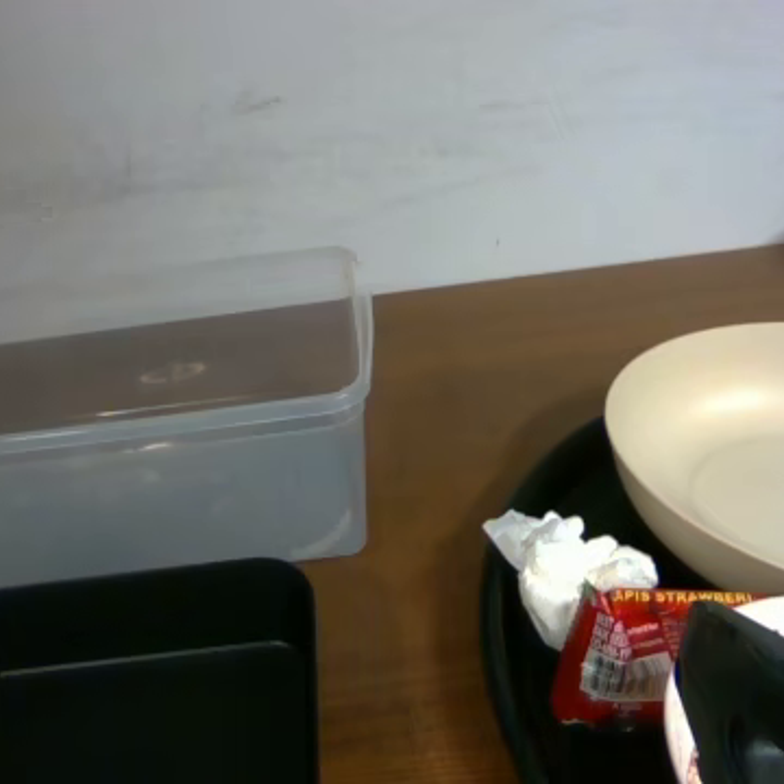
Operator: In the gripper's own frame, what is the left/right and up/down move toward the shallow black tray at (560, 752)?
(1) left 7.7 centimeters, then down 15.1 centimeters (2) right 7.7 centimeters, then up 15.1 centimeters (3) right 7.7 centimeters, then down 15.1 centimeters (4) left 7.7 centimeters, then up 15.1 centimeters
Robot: (3)
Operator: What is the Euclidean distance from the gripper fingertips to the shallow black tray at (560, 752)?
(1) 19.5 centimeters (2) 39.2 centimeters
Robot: (1)
